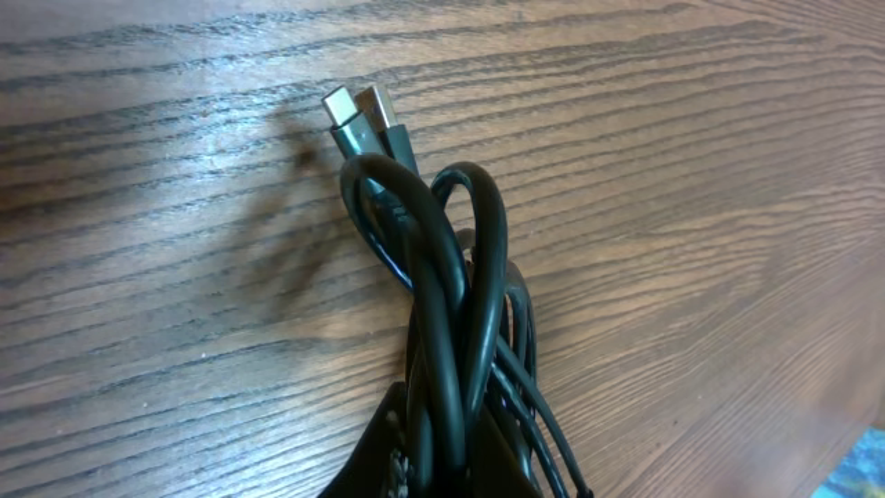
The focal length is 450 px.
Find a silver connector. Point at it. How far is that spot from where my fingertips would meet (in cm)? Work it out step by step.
Where the fingertips would meet: pixel (439, 409), depth ~ 9.5 cm
Silver connector: pixel (374, 98), depth ~ 14.3 cm
Forward = object depth - fingertip depth = 14.3 - 9.5 = 4.8 cm
Right of the fingertips ~ -2.1 cm
Down from the fingertips ~ -8.2 cm
Distance = sqrt(forward**2 + right**2 + down**2) = sqrt(4.8**2 + (-2.1)**2 + (-8.2)**2) = 9.7 cm
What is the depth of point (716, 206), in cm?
29.3
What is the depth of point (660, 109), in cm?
23.7
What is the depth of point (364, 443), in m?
0.068
